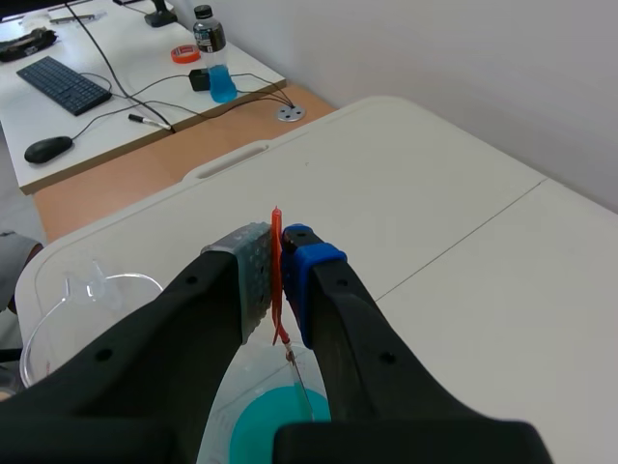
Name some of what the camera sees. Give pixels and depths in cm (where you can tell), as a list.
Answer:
- keyboard [67,86]: 106.7 cm
- thin orange handle [277,280]: 12.5 cm
- blue solution [275,425]

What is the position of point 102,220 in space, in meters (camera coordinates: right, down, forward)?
(-0.240, -0.010, 0.425)

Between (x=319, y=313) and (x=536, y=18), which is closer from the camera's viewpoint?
(x=319, y=313)

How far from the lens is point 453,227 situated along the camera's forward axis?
40.0 cm

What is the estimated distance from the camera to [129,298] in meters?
0.36

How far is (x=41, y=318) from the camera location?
13.99 inches

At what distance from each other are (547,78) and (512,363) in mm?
411

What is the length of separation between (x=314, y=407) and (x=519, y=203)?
0.31 metres

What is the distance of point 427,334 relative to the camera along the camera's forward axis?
32.6 cm

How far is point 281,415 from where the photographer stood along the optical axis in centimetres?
26.4

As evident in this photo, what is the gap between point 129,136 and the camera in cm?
90.2

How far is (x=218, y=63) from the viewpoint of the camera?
93.2 cm

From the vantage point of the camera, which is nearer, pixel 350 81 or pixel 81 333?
pixel 81 333

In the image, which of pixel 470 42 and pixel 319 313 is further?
pixel 470 42

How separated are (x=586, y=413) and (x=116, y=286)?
1.377 feet

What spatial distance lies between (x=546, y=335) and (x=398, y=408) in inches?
12.93

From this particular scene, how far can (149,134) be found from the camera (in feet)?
2.97

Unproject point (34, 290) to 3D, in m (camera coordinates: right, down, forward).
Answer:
(-0.281, 0.061, 0.373)
